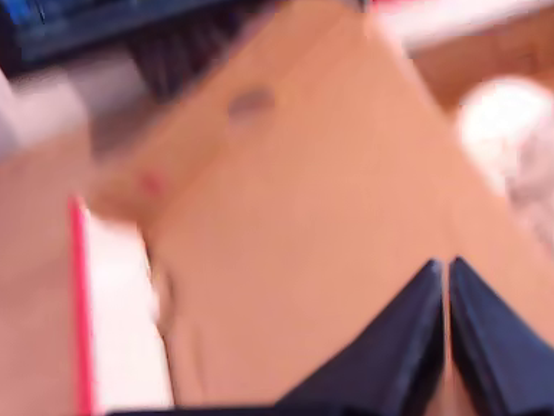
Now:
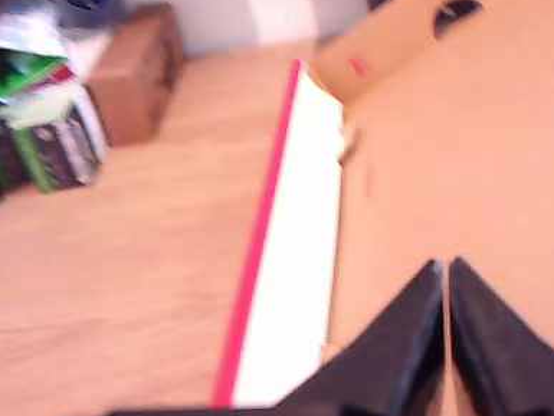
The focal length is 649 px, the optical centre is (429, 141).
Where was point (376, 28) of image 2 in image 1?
[158, 140]
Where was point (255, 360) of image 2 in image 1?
out of view
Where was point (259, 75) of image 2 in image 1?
[29, 192]
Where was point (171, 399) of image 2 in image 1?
out of view
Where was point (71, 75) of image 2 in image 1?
out of view
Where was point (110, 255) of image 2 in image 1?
out of view
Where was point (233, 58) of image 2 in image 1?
out of view
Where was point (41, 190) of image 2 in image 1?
out of view
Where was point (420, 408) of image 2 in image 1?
on the gripper
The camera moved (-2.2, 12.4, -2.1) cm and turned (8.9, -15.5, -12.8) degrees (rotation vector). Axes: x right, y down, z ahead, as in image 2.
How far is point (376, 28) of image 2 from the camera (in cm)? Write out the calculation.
In image 1: (158, 140)
Lens distortion: small
With the camera's turn undone = (158, 140) rotated by (-8.9, 15.5, 12.8) degrees = (341, 200)
Parallax in y = 200 - 28 = 172 px
Pixels from centre = 200 - 141 = 59 px
Depth = (focal length * move down - pixels from centre * move ahead) / parallax = (649 * 12.4 - 59 * (-2.1)) / 172 = (8047.6 - (-123.9)) / 172 = 8171.5 / 172 = 47.5 cm
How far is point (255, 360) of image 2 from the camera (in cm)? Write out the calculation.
In image 1: out of view, so can't triangulate
Depth by eye ≈ 23.6 cm
